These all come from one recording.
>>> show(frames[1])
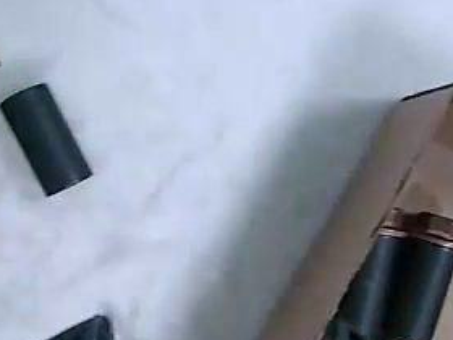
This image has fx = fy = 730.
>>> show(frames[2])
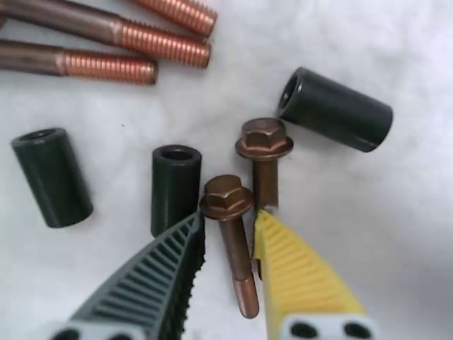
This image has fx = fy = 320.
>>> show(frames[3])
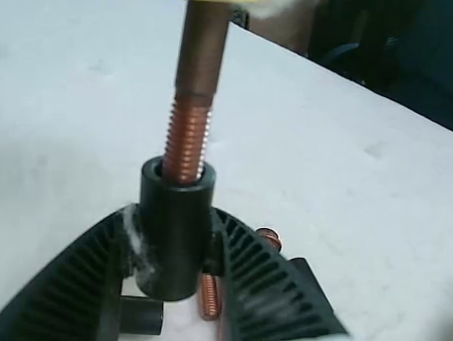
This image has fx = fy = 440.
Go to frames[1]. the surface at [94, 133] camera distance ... 25.0 cm
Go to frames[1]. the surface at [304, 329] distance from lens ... 22.4 cm
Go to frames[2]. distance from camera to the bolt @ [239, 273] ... 14.3 cm
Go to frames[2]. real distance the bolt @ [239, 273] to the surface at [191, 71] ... 8.8 cm
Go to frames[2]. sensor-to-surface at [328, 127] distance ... 11.1 cm
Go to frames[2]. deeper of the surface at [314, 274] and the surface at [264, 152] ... the surface at [264, 152]
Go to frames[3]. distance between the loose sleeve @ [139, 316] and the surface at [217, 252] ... 11.3 cm
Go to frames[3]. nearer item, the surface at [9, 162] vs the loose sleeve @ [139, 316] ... the loose sleeve @ [139, 316]
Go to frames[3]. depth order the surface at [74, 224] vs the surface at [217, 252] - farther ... the surface at [74, 224]
